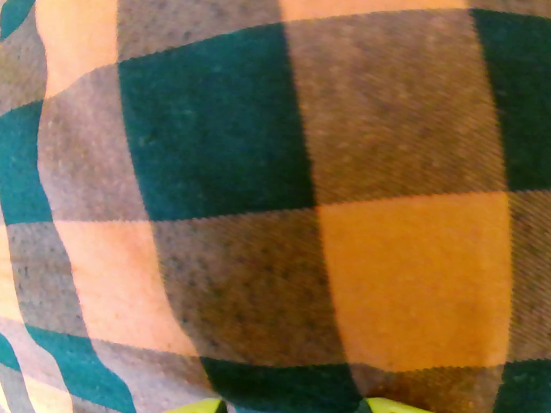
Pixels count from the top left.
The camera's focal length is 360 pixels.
Q: Side offset from my fingertips to the smooth check cloth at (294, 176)? I need it in centimetres.
A: Right: 0.1 centimetres
Q: How far should the fingers shift up or down, in the wrist frame, to be in line with the smooth check cloth?
(A) down: 5.8 centimetres (B) up: 5.8 centimetres
A: (B)
Q: How far must I push the gripper forward so the fingertips line up with the smooth check cloth?
(A) 3.4 centimetres (B) 1.6 centimetres
A: (B)
